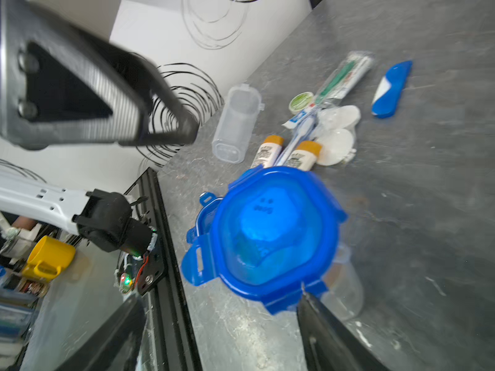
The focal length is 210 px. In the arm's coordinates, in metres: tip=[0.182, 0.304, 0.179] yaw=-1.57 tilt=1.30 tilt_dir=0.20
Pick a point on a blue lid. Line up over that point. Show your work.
Blue lid: at (267, 246)
Going straight down, the gripper lands at: (328, 355)
Offset right in the image ≈ 0.016 m (as if seen from straight overhead; perspective puts the point's pixel left of the landing spot)
Offset up in the image ≈ 0.032 m
Image right, in the arm's axes = (cos(yaw), sin(yaw)) = (cos(-1.57), sin(-1.57)) = (0.001, -1.000)
Image up, in the arm's axes = (-sin(yaw), cos(yaw)) = (1.000, 0.001)
Move = offset right × image right + offset up × image up = 0.016 × (0.001, -1.000) + 0.032 × (1.000, 0.001) = (0.032, -0.016) m
New position = tip + move = (0.182, 0.304) + (0.032, -0.016) = (0.214, 0.288) m
Distance to move = √(0.032² + (-0.016)²) = 0.036 m
Already lined up (within 0.02 m)? 0.036 ≥ 0.02, so no
